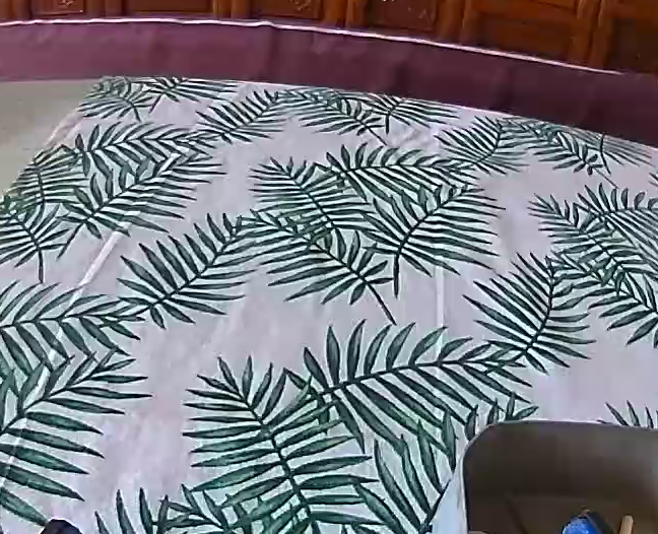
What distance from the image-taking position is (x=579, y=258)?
1.336 feet

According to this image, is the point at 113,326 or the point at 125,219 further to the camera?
the point at 125,219

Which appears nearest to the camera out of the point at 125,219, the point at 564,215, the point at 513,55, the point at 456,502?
the point at 456,502

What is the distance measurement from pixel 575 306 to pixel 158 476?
26.4 cm

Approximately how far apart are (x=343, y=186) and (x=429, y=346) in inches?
6.28

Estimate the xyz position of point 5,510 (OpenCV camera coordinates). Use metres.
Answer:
(-0.139, 0.099, 0.225)

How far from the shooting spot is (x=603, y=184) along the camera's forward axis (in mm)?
499

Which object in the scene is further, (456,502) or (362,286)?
(362,286)

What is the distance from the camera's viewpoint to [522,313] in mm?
353

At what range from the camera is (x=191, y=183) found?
1.421 feet

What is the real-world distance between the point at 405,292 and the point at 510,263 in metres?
0.08

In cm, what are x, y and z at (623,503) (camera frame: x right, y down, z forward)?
(13.4, 10.3, 24.5)

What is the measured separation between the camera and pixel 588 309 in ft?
1.20

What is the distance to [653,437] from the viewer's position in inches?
8.83

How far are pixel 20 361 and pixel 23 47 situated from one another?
0.91 meters

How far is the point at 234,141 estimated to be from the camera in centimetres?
48.7

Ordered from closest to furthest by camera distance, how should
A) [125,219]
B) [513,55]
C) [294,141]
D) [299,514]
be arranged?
[299,514]
[125,219]
[294,141]
[513,55]

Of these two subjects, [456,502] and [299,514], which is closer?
[456,502]

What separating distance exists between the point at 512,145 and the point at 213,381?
0.36 metres

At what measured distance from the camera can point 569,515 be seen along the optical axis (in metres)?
0.24

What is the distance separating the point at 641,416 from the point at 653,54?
107.6 cm

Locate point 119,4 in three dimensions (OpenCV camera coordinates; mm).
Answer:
(-416, -542, 1137)

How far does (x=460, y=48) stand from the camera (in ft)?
3.49
